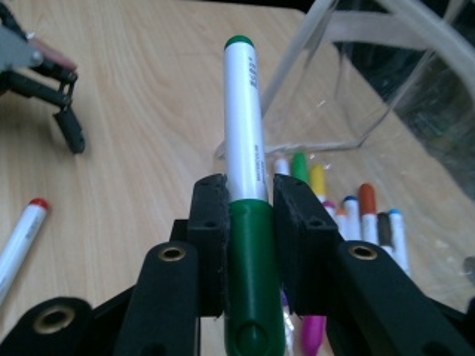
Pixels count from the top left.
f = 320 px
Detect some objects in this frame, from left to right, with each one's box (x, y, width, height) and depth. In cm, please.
1. magenta marker: [301, 316, 26, 40], 24.5 cm
2. yellow marker: [309, 165, 18, 38], 35.0 cm
3. orange marker: [334, 209, 15, 31], 32.4 cm
4. blue marker: [343, 196, 18, 44], 33.7 cm
5. red marker: [358, 182, 21, 63], 35.5 cm
6. blue marker: [389, 209, 21, 67], 34.3 cm

